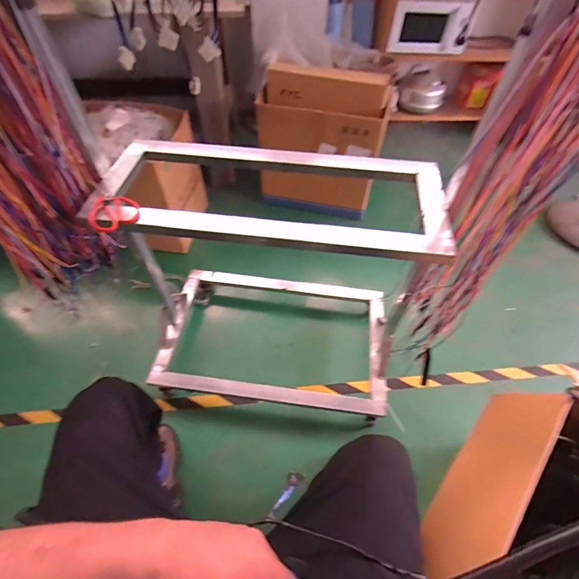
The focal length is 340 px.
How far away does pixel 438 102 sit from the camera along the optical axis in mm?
2091

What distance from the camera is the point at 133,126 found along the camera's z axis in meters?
1.281

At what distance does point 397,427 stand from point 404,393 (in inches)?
4.88

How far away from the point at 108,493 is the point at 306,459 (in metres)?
0.631

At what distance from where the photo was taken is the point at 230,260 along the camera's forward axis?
1.636 m

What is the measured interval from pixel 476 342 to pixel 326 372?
2.359ft

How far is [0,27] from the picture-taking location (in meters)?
0.539

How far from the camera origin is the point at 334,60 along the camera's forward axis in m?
1.545

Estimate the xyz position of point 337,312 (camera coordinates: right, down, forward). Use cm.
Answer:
(19.8, 9.4, 139.3)

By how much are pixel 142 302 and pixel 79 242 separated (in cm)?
72.4

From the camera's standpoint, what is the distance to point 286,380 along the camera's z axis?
140.2 cm

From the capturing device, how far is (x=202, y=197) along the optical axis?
163.4 cm

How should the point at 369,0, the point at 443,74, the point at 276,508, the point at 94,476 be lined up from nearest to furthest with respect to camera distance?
the point at 276,508 → the point at 94,476 → the point at 369,0 → the point at 443,74

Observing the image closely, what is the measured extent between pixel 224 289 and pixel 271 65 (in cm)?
97.6

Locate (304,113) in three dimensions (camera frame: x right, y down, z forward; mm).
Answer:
(64, -756, 1443)

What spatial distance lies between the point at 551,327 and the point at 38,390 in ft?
7.311

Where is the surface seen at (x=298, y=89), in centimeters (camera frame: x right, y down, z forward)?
(3.6, -82.6, 138.7)

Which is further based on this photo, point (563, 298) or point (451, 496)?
point (563, 298)

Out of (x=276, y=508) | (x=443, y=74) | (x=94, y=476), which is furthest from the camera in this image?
(x=443, y=74)

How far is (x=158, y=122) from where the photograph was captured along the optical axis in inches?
51.75

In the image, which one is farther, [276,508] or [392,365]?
[392,365]

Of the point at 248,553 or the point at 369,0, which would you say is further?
the point at 369,0

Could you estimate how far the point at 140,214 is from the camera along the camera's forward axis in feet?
2.196
